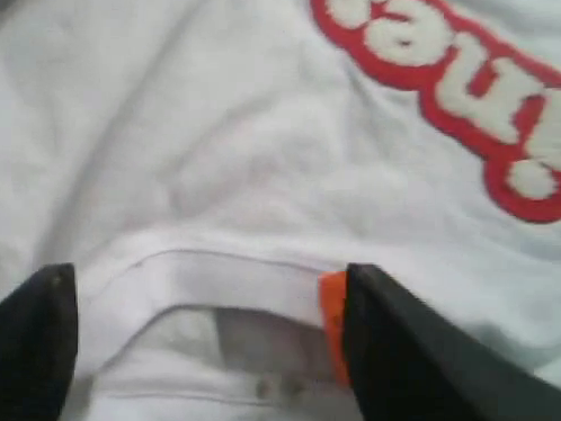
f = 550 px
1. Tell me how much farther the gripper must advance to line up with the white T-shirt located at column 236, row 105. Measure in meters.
The white T-shirt: 0.130 m.
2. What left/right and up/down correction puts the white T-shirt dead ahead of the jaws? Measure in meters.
Shift 0.011 m right and 0.009 m up.
